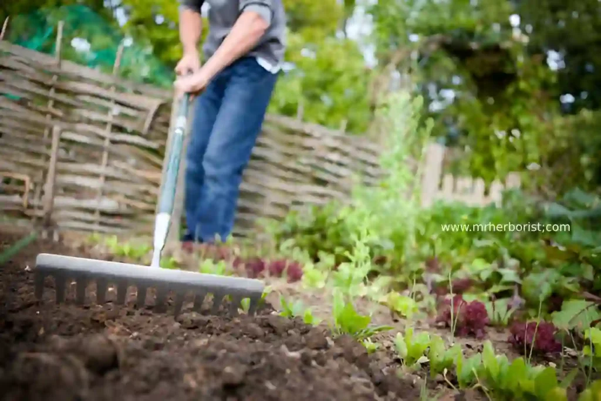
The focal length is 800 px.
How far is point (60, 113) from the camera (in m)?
3.32
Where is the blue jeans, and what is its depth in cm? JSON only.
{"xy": [224, 145], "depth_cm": 360.0}
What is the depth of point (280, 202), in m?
4.53
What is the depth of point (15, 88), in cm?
295.7
